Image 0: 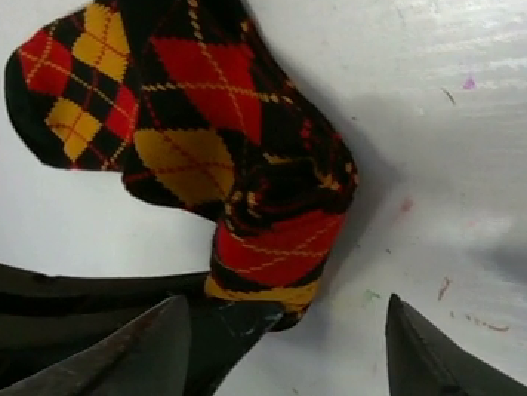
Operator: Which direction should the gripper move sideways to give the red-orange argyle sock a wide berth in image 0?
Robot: Right
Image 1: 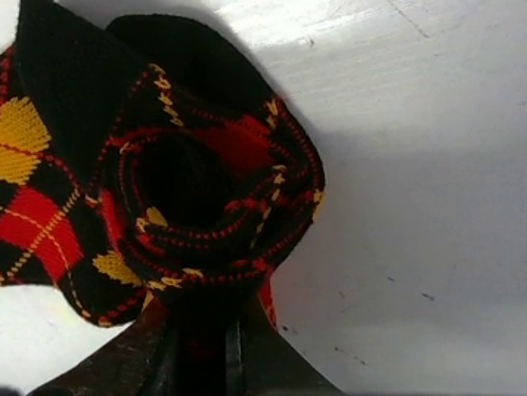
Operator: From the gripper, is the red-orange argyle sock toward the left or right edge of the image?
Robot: Left
